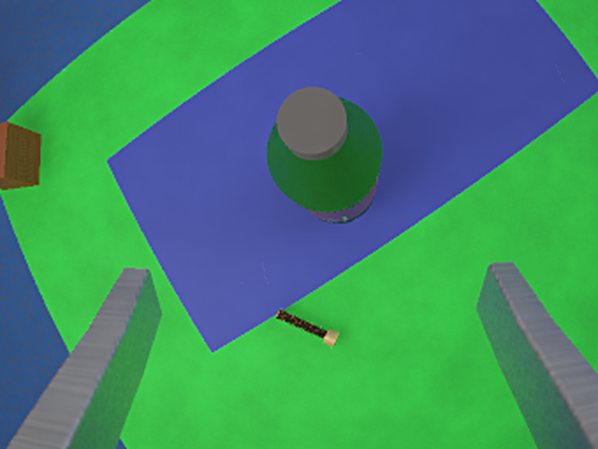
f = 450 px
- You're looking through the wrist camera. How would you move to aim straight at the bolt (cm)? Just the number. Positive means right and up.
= (-0.5, -20.4)
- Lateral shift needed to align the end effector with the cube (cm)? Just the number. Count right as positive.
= -29.8
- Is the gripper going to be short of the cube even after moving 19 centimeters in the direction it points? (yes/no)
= yes
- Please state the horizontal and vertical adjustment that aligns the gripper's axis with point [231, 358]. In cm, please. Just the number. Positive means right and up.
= (-7.0, -24.6)
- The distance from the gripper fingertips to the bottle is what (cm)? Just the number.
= 9.7
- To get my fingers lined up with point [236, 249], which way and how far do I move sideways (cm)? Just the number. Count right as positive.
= -6.3
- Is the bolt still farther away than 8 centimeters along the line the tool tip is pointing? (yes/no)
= yes
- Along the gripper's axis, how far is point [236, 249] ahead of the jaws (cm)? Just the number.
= 23.7
